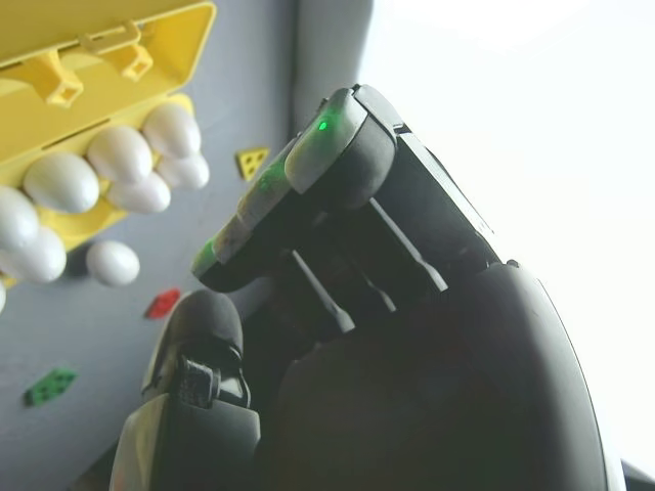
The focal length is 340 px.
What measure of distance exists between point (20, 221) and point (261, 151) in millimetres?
281

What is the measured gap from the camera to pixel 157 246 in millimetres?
397

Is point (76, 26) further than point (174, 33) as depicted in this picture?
No

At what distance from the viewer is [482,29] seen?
0.269 m

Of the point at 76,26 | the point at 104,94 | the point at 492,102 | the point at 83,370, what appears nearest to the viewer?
the point at 76,26

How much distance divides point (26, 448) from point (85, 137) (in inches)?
17.59

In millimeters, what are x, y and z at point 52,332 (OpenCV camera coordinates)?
(-308, 75, 344)

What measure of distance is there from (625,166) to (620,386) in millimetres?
320

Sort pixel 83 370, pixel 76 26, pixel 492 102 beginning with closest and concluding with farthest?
1. pixel 76 26
2. pixel 492 102
3. pixel 83 370

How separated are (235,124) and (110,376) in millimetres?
404

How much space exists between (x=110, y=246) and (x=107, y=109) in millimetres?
137

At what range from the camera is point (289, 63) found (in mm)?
388

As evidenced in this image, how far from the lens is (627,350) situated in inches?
16.24

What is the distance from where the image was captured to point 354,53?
0.326m

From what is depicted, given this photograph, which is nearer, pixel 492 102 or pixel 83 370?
pixel 492 102

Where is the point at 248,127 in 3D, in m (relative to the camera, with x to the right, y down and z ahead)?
(-0.121, -0.158, 0.398)

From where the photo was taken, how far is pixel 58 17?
0.143 meters

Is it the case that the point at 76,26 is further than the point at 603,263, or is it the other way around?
the point at 603,263

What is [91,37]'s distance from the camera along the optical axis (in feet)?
0.484

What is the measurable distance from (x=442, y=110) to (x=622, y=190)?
0.185 metres

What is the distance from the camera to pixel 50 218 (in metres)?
0.239

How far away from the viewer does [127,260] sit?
31.9 cm

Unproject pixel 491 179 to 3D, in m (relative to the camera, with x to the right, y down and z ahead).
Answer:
(0.155, -0.089, 0.369)
